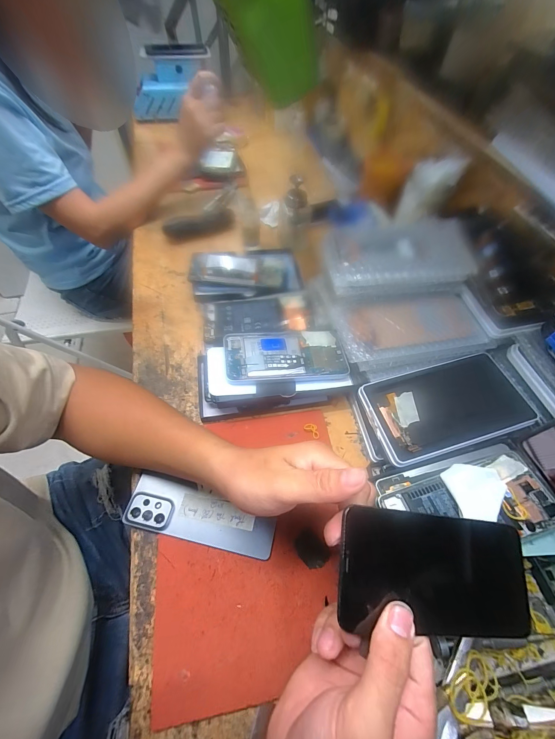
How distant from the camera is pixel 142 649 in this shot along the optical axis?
256 millimetres

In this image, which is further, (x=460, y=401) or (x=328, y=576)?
(x=460, y=401)

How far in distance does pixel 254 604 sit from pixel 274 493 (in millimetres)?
145

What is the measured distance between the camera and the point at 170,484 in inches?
12.82

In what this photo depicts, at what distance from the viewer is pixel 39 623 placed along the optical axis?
27.6cm

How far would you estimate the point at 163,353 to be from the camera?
42.3cm

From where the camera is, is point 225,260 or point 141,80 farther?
point 141,80

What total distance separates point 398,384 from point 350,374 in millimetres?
59

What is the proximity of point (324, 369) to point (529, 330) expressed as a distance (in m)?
0.246

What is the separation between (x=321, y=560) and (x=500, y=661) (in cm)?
16.6

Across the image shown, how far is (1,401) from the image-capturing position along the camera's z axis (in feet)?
0.810

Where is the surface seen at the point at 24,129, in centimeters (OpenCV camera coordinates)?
(-38.5, -36.5, 45.1)

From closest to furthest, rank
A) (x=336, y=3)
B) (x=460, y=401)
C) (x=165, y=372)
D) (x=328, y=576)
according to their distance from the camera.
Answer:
(x=328, y=576), (x=460, y=401), (x=165, y=372), (x=336, y=3)

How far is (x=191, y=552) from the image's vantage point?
293 mm

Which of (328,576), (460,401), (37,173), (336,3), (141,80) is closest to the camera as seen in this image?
(328,576)

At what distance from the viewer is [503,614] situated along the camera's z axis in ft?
0.682

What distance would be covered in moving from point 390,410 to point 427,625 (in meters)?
0.191

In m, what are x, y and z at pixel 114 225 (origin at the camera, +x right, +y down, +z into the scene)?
(-0.301, -0.265, 0.546)

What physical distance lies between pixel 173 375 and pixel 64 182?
39.2 centimetres

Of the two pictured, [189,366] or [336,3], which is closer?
[189,366]

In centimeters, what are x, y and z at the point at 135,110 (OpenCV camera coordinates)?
(-37.4, -68.1, 78.0)

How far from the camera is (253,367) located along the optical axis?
36.4 centimetres

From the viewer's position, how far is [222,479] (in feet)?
0.783
